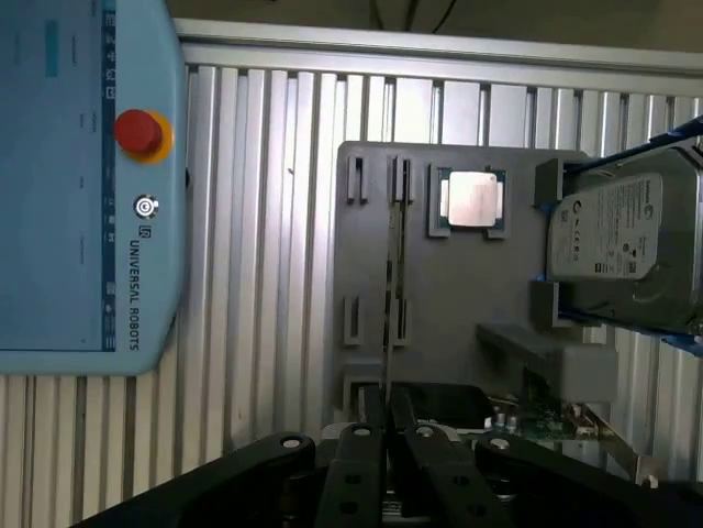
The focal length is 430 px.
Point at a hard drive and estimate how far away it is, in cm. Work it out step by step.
Position in the image: (621, 235)
Edge pixels: (625, 160), (625, 323)
Span in the image = 323 - 160 = 163 px
Actual span ≈ 9.9 cm
Distance = focal length * actual span / span in the image = 430 * 9.9 / 163 = 26.1 cm
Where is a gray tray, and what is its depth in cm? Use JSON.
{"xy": [462, 297], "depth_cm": 35.2}
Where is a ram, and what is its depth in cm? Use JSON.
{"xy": [388, 263], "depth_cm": 34.8}
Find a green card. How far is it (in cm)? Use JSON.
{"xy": [538, 425], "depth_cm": 29.0}
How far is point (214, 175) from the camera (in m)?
0.351
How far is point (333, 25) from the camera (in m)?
1.193
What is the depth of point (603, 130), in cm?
36.3
